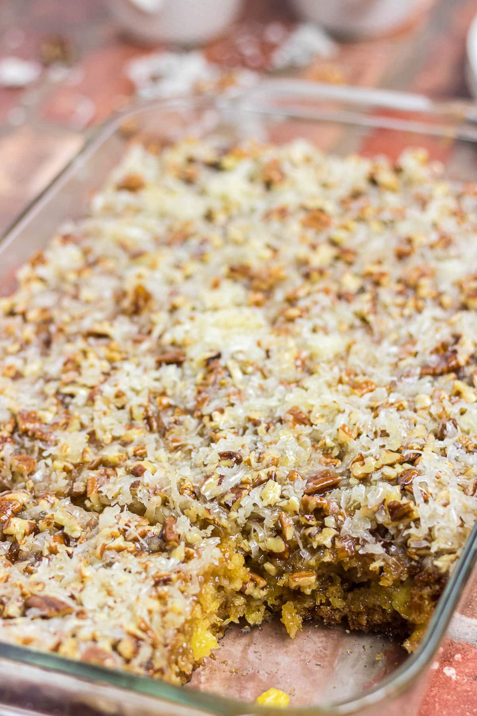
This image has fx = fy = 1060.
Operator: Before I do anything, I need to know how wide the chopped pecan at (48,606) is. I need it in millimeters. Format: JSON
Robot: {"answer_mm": 7}
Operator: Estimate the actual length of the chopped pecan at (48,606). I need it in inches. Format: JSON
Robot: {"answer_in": 0.6}
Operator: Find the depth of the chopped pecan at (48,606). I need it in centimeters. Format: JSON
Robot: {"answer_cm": 32.0}
